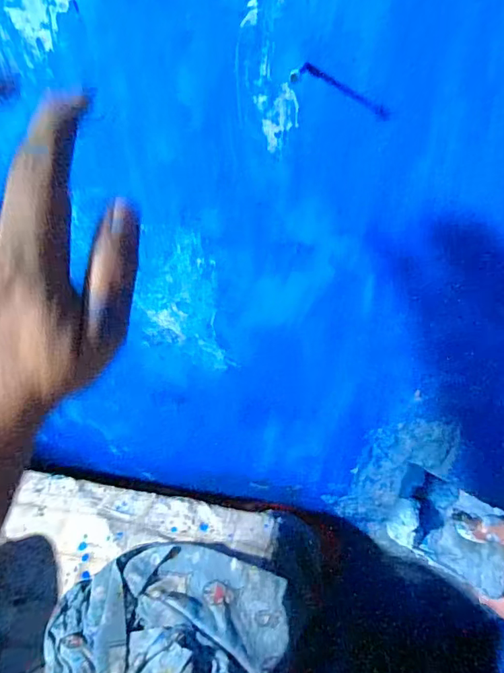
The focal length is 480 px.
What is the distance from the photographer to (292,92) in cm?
33.2

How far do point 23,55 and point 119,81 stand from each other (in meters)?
0.066

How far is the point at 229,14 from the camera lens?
31.2 centimetres

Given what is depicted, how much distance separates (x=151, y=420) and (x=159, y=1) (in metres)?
0.522

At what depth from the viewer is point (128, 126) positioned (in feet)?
1.250

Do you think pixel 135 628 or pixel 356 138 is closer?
pixel 356 138

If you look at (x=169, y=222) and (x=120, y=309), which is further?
(x=169, y=222)

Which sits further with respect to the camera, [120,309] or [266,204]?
[266,204]

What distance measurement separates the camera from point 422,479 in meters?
0.432

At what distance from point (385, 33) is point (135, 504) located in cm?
62.4

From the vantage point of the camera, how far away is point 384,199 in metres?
0.372

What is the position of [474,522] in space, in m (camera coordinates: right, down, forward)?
(0.194, 0.162, 0.403)

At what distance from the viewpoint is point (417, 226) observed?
1.250ft

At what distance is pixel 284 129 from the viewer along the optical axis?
1.148ft

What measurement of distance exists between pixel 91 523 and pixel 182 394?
0.222m

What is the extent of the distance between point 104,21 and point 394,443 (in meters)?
0.504

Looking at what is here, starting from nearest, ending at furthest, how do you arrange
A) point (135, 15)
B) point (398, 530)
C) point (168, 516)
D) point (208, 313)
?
point (135, 15), point (398, 530), point (208, 313), point (168, 516)

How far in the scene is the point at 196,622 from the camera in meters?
0.552

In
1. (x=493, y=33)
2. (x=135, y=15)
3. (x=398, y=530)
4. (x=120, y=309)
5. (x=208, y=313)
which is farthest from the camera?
(x=208, y=313)

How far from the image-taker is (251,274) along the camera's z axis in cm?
45.3

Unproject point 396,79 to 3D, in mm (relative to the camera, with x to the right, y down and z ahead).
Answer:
(92, -162, 312)

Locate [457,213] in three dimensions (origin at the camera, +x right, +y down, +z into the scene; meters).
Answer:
(0.157, -0.094, 0.366)

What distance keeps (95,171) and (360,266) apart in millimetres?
233
